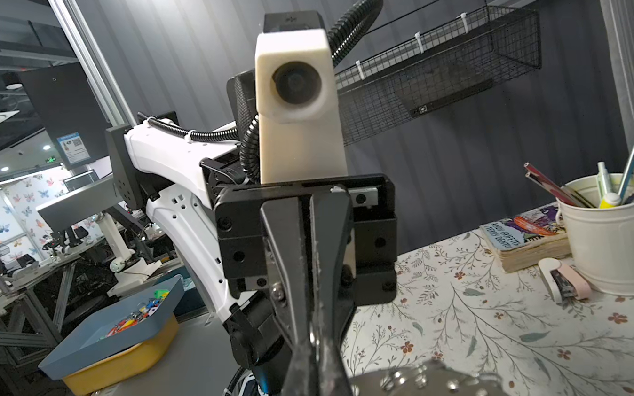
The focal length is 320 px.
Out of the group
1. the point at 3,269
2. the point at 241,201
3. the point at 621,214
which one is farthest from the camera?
the point at 3,269

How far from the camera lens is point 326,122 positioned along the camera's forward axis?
0.162 metres

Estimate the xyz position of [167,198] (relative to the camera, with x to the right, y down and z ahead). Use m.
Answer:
(-0.215, -0.002, 0.457)

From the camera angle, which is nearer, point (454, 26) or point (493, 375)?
point (493, 375)

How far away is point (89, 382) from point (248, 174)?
2.497 feet

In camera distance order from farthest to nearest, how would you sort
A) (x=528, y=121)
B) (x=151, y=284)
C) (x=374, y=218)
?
(x=151, y=284), (x=528, y=121), (x=374, y=218)

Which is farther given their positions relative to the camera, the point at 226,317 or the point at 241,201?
the point at 226,317

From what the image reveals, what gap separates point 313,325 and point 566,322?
432 millimetres

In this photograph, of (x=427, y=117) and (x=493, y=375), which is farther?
(x=427, y=117)

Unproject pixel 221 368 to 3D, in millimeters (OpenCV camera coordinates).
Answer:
(-176, 292, 610)

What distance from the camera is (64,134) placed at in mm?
764

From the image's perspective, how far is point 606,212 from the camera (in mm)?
367

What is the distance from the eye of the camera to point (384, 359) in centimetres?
46.8

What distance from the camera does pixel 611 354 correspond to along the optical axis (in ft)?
1.140

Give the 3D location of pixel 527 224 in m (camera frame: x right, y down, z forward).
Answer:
(0.372, 0.041, 0.560)

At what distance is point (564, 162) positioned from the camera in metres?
0.676

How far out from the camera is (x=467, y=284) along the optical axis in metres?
0.528

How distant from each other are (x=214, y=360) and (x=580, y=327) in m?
0.590

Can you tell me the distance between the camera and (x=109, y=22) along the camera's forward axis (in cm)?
66.9

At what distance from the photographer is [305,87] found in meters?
0.139

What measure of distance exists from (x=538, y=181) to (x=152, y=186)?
1.741 ft

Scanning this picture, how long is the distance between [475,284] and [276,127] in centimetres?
48.4

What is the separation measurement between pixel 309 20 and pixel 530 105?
69.4cm
